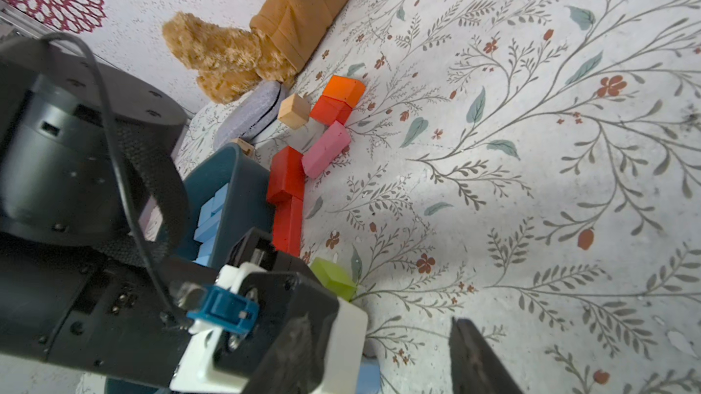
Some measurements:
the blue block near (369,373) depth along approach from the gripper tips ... 6.9 cm
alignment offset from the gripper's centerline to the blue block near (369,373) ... left: 0.9 cm, down: 12.9 cm
